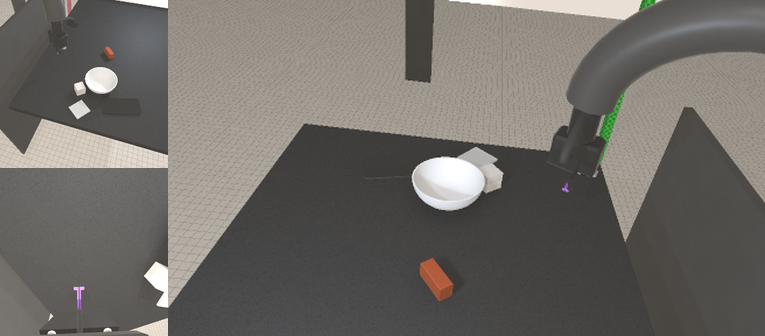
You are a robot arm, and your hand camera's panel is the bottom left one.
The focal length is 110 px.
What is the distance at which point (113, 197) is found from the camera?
0.178m

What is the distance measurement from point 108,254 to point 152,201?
116 mm

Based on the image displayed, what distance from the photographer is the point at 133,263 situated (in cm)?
22.8

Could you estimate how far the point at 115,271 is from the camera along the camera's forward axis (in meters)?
0.233

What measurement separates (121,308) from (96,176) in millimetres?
292

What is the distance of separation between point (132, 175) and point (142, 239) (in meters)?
0.109

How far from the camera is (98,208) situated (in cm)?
18.4

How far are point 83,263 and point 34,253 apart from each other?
3.84 inches

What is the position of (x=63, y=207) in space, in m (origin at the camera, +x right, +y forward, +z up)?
(-0.034, 0.180, 0.074)

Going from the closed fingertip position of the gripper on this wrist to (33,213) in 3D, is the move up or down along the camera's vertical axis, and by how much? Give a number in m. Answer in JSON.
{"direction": "up", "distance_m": 0.111}

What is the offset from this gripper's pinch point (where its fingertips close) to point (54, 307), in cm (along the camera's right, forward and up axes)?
(-6.6, 14.0, -9.1)

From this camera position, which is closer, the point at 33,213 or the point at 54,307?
the point at 33,213

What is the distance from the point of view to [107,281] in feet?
0.794

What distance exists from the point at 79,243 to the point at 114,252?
0.073m

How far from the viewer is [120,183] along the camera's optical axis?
171 millimetres

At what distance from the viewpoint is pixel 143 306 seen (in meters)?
0.278

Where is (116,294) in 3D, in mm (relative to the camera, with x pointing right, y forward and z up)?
(77, 258, -100)

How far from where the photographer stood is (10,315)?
33.8 centimetres

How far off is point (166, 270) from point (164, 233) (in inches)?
2.68

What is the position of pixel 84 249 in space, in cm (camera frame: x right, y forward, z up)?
(0.1, 21.1, 0.5)

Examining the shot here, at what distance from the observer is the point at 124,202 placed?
0.182 meters
